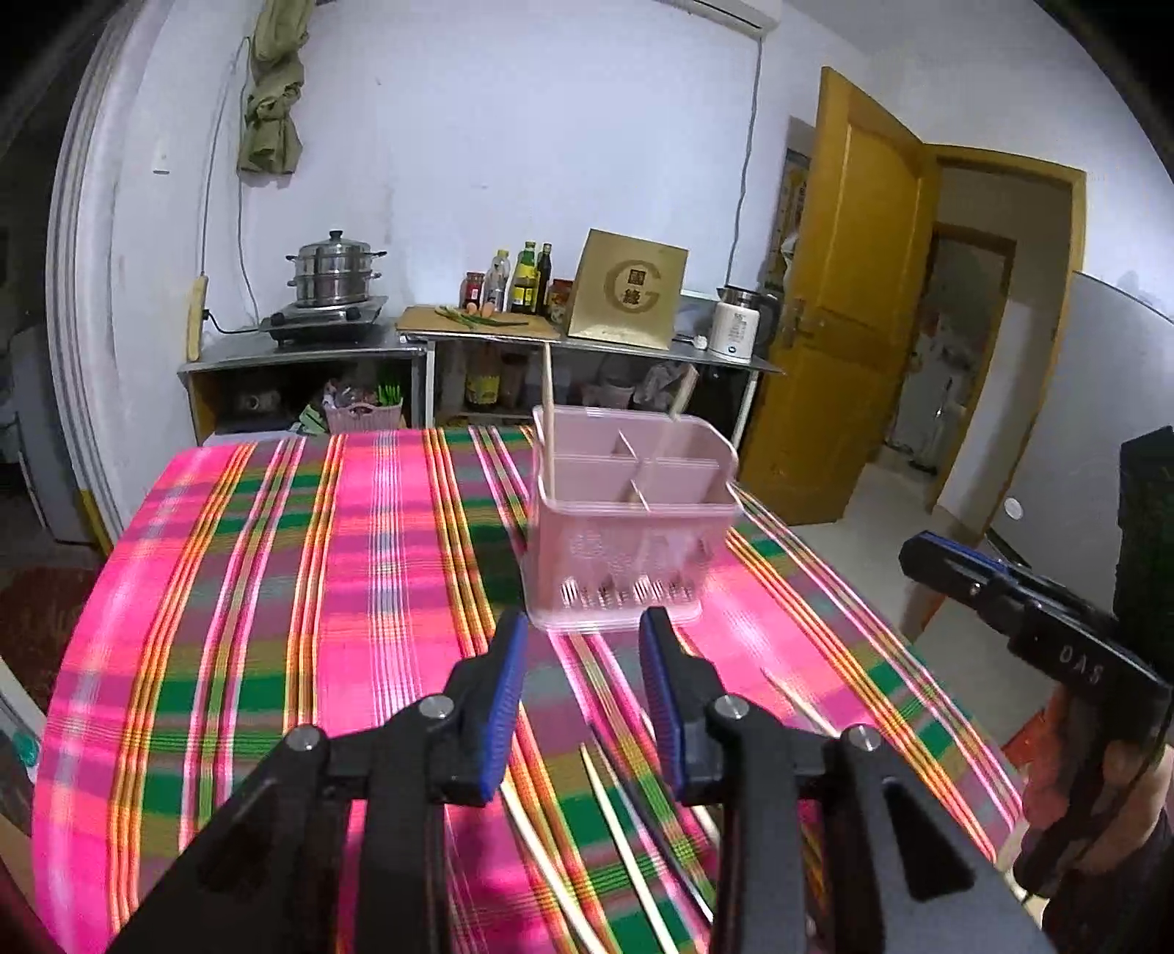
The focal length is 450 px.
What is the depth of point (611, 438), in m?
0.36
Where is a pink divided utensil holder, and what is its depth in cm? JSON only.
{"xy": [642, 508], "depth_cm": 29.1}
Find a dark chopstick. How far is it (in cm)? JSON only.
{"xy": [637, 803], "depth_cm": 22.1}
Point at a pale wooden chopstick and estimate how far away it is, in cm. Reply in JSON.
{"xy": [797, 700], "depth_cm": 29.5}
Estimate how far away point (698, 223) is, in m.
1.45
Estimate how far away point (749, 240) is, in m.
1.52
